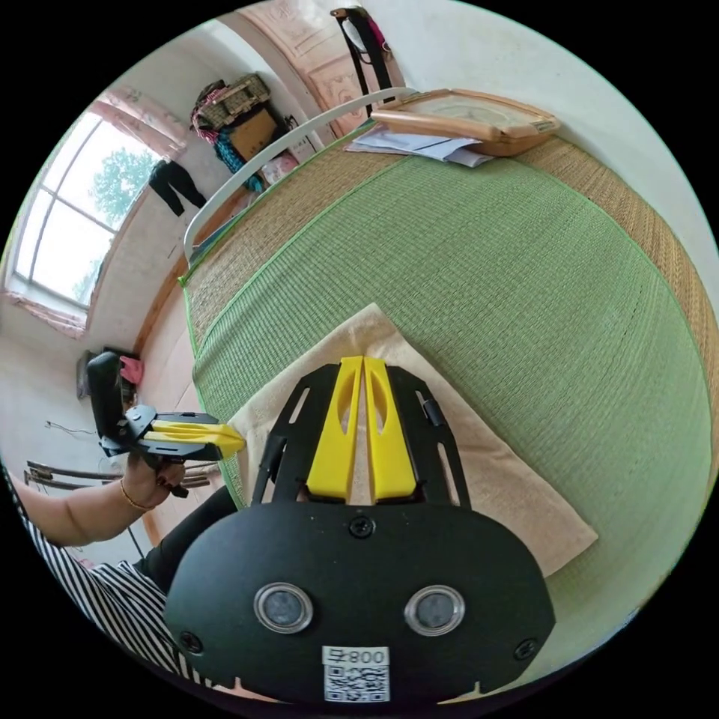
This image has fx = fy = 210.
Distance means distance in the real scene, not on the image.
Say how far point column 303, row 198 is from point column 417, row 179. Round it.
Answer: ~11 inches.
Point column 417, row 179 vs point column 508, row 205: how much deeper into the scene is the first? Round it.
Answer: ~3 inches.
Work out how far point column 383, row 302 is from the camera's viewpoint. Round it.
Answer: ~12 inches.
